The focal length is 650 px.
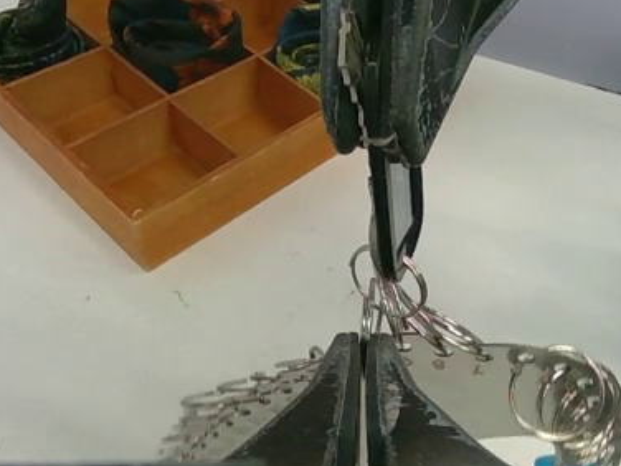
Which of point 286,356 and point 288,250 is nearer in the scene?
point 286,356

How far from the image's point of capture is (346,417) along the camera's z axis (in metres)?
0.094

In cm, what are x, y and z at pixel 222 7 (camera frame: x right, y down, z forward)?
(-6.8, -17.7, 52.3)

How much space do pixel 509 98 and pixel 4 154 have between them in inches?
16.71

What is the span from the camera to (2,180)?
495mm

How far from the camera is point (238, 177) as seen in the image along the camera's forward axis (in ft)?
1.477

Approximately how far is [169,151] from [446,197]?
0.710ft

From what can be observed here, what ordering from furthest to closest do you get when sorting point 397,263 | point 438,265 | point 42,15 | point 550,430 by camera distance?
point 42,15, point 438,265, point 550,430, point 397,263

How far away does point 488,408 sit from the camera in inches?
6.01

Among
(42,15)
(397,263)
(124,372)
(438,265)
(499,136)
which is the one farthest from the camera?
(499,136)

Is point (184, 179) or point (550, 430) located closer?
point (550, 430)

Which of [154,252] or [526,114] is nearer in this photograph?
[154,252]

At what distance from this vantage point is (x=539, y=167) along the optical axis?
522 mm

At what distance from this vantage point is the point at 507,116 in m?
0.565

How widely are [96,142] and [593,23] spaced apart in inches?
18.94

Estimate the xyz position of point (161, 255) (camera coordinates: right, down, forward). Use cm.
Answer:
(-9.8, 1.5, 43.9)

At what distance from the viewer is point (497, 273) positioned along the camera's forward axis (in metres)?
0.446

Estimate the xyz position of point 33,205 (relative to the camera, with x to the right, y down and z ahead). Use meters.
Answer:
(-0.196, -0.019, 0.480)

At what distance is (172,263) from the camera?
0.447m

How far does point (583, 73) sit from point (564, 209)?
247 mm

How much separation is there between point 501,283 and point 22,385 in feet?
1.016

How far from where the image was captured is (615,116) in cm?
57.2
